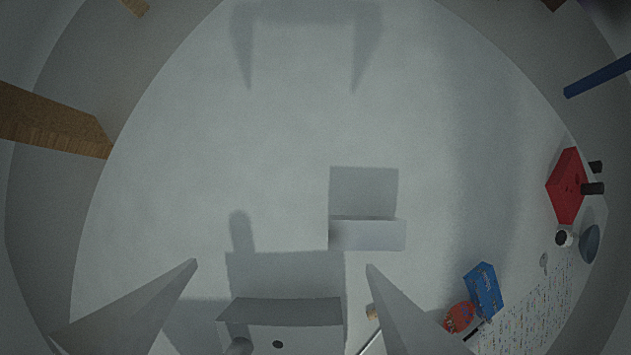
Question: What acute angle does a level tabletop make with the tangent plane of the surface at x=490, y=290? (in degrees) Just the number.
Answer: 0

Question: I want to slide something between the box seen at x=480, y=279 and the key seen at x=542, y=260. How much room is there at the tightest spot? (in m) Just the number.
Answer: 0.123

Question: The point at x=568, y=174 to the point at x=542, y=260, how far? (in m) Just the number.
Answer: 0.162

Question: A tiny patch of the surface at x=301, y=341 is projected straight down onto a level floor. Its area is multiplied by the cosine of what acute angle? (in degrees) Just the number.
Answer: 0

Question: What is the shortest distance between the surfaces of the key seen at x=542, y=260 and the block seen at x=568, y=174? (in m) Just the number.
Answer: 0.066

